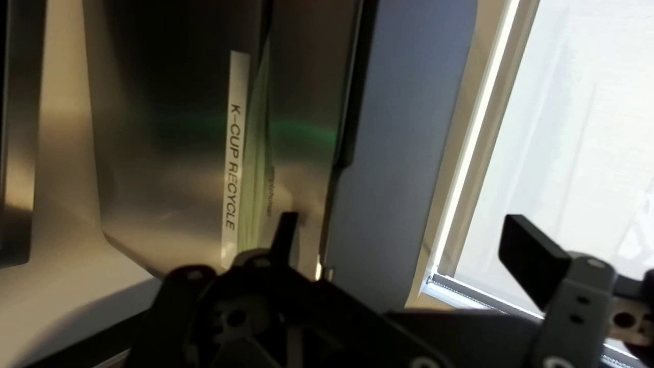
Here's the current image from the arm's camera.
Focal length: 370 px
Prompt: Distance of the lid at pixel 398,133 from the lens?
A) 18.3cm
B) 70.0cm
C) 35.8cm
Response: A)

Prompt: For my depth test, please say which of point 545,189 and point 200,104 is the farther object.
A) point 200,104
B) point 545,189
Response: B)

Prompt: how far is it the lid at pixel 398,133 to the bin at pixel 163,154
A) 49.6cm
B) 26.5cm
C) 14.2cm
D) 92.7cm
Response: C)

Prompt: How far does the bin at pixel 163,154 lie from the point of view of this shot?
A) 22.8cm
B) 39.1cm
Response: A)

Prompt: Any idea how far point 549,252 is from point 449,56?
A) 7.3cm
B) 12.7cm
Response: B)

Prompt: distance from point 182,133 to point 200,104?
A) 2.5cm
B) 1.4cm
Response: A)

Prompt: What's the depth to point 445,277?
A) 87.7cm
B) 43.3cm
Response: A)

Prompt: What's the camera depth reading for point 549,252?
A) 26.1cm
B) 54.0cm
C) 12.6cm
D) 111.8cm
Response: C)

